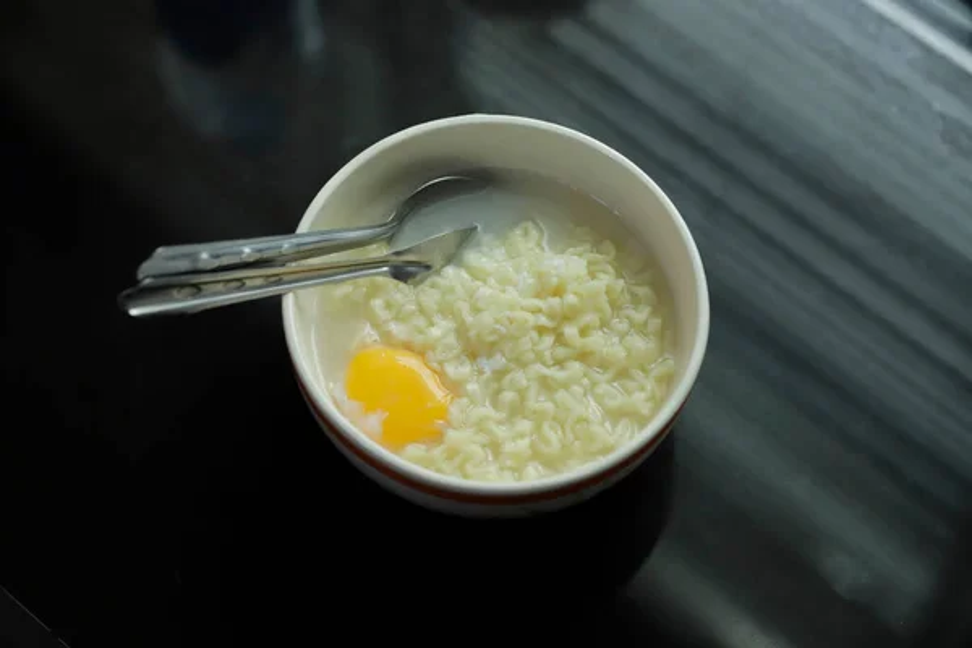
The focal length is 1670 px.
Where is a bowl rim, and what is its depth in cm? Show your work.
Position in the image: (515, 486)
Edges: (285, 295), (697, 370)
Apparent size = sqrt((697 - 285)**2 + (370 - 295)**2) = 419 px
Actual size ~ 15.2 cm
Distance = focal length * actual size / apparent size = 1670 * 15.2 / 419 = 60.6 cm
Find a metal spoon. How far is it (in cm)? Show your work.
Position in the image: (302, 240)
Edges: (140, 276), (486, 185)
Apparent size = sqrt((486 - 140)**2 + (276 - 185)**2) = 358 px
Actual size ~ 13.5 cm
Distance = focal length * actual size / apparent size = 1670 * 13.5 / 358 = 63.0 cm
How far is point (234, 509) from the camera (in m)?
0.674
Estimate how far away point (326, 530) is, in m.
0.668
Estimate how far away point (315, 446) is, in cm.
68.9
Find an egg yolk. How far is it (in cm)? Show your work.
Position in the image: (399, 394)
Edges: (355, 355), (441, 433)
Apparent size = sqrt((441 - 355)**2 + (433 - 355)**2) = 116 px
Actual size ~ 4.6 cm
Distance = focal length * actual size / apparent size = 1670 * 4.6 / 116 = 66.2 cm
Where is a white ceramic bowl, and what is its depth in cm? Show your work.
Position in the image: (520, 154)
Edges: (478, 514), (520, 119)
Apparent size = sqrt((520 - 478)**2 + (514 - 119)**2) = 397 px
Actual size ~ 16.3 cm
Distance = focal length * actual size / apparent size = 1670 * 16.3 / 397 = 68.6 cm
